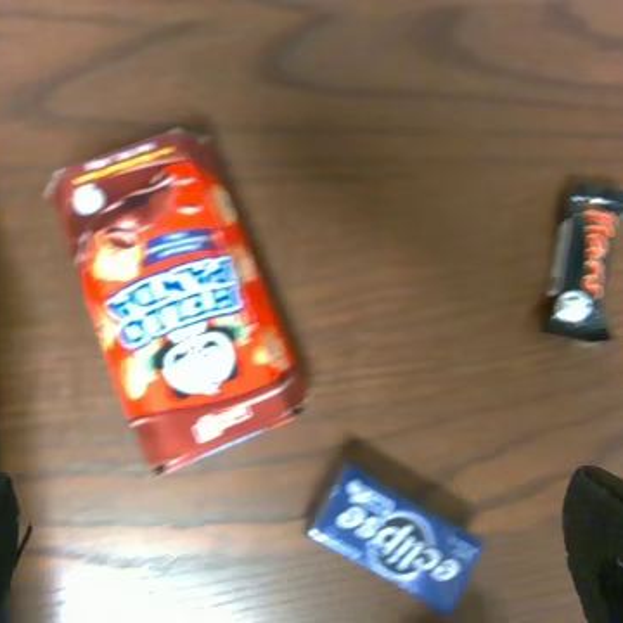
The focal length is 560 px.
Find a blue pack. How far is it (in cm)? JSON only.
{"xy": [397, 539], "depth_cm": 26.3}
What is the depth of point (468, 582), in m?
0.286
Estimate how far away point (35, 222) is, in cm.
29.1
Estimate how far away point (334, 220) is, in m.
0.301
